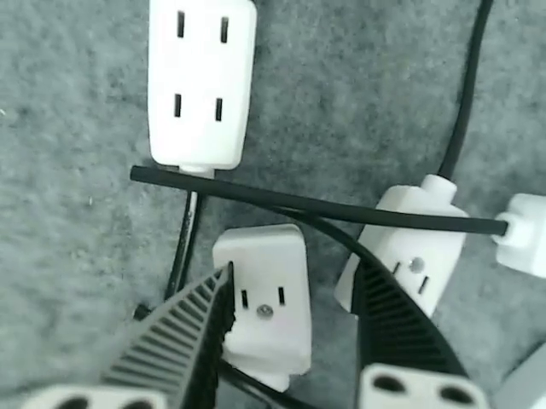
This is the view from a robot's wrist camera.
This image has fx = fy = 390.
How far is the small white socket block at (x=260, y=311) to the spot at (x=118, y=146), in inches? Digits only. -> 3.1
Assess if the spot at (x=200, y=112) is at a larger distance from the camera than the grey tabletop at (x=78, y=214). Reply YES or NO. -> NO
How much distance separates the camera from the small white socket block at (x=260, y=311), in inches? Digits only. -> 5.4
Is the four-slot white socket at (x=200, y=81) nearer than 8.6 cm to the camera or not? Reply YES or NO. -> NO
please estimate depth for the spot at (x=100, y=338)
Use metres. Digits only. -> 0.159
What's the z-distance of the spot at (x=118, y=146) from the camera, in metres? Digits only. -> 0.138
